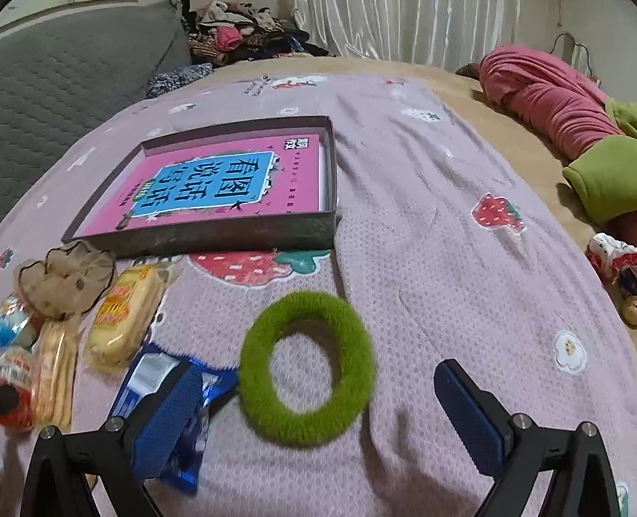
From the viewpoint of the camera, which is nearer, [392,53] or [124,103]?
[124,103]

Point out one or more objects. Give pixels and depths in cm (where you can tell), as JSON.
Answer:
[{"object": "bed", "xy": [437, 246], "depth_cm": 20.9}, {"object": "grey quilted headboard", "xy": [50, 91]}]

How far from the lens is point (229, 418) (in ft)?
0.403

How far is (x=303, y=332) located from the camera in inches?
6.32

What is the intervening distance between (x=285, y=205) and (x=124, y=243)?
0.529 ft

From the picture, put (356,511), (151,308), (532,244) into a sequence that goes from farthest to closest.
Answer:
1. (532,244)
2. (151,308)
3. (356,511)

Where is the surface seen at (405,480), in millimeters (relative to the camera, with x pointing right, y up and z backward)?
(41, -102, -95)

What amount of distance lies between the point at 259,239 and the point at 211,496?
0.184 meters

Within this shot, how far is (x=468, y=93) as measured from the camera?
71.6 cm

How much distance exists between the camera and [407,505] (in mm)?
87

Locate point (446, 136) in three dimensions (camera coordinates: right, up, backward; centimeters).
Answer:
(20.1, 19.7, -38.0)

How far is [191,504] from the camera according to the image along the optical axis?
0.087 m

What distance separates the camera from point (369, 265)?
196 mm

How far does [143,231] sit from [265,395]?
18.4 centimetres

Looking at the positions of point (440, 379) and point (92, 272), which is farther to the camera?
point (92, 272)

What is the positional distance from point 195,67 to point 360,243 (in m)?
1.417

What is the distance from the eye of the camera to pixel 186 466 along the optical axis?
95mm

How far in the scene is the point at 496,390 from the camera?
12.3 cm
